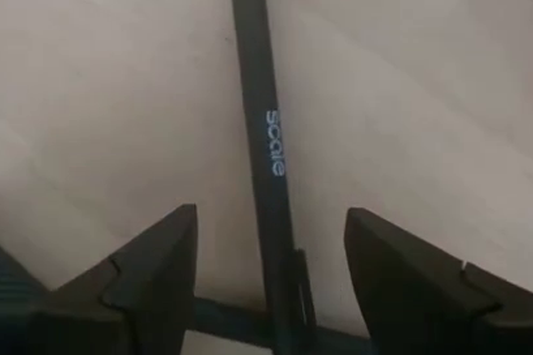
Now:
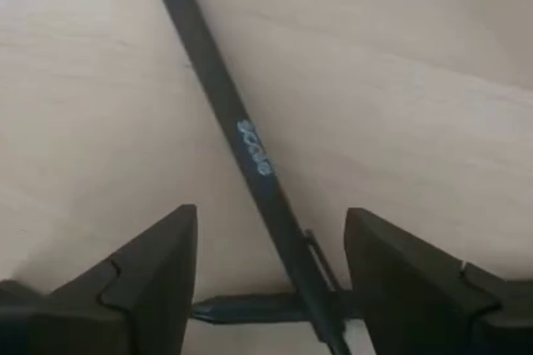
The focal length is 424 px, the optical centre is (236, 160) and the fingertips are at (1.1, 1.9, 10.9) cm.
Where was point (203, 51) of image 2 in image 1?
[253, 26]
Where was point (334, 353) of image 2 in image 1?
out of view
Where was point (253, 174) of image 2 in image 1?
[264, 171]
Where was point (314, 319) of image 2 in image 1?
[278, 347]
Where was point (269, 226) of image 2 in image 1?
[261, 230]
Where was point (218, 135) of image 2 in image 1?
[238, 120]
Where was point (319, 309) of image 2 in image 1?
[286, 338]
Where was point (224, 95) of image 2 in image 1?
[259, 80]
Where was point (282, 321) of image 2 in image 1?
[243, 341]
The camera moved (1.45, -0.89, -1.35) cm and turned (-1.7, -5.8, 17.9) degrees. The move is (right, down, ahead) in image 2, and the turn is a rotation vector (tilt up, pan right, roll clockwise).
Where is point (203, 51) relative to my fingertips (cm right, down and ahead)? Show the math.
In image 1: (253, 26)
Lens distortion: small
With the camera's turn undone = (253, 26) rotated by (1.7, 5.8, -17.9) degrees = (251, 6)
Parallax in x = 251 − 203 = 48 px
Pixels from centre = 251 − 236 = 15 px
Depth = (focal length × move right − pixels from centre × move ahead) / parallax = (424 × 1.45 − 15 × (-1.35)) / 48 = (614.8 − (-20.25)) / 48 = 635.05 / 48 = 13.2 cm
Right of the camera = (x − centre x) × depth / focal length = (203 − 236) × 13.2 / 424 = -1.0 cm
Down from the camera = (y − centre y) × depth / focal length = (51 − 160) × 13.2 / 424 = -3.4 cm
Offset = (right, down, depth) − fingertips = (-1.0, -3.4, 13.2) − (1.1, 1.9, 10.9) = (-2.1, -5.3, 2.3) cm
Would the fingertips close on that exact spot? no
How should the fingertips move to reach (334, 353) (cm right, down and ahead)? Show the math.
In image 1: out of view, so can't triangulate
Estimated depth ≈ 13.6 cm
Right of the camera = (x − centre x) × depth / focal length = (334 − 236) × 13.6 / 424 = 3.1 cm
Down from the camera = (y − centre y) × depth / focal length = (353 − 160) × 13.6 / 424 = 6.2 cm
Offset = (right, down, depth) − fingertips = (3.1, 6.2, 13.6) − (1.1, 1.9, 10.9) = (2.0, 4.3, 2.7) cm
Would the fingertips close on that exact spot? no
